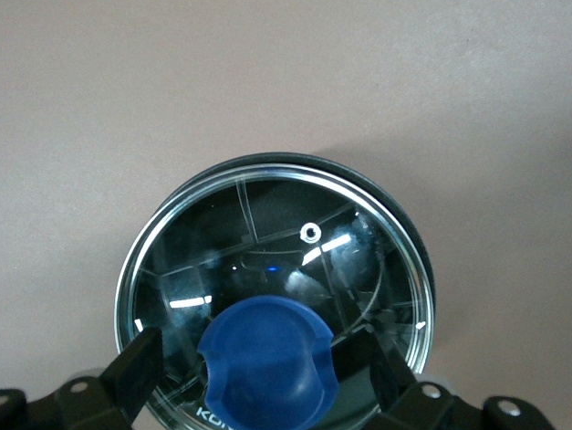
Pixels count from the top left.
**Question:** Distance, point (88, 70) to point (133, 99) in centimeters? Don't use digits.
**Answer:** Four centimetres.

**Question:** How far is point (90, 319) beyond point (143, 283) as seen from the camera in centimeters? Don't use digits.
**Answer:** Nine centimetres.

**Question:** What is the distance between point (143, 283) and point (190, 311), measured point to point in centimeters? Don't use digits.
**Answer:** Three centimetres.

